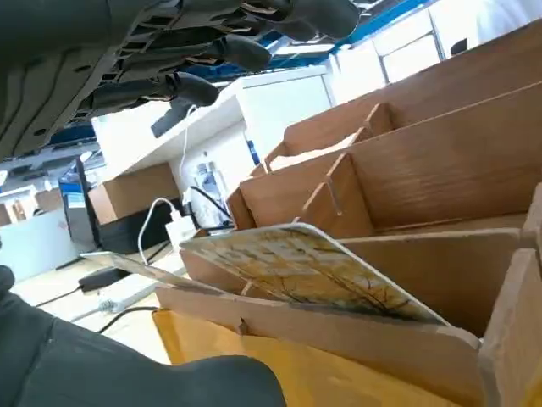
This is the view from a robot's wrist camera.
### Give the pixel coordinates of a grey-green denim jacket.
Not in view

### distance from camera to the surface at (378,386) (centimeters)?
About 10.5cm

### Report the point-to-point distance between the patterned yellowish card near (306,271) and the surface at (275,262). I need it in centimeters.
About 0.8cm

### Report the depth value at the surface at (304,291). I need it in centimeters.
About 11.0cm

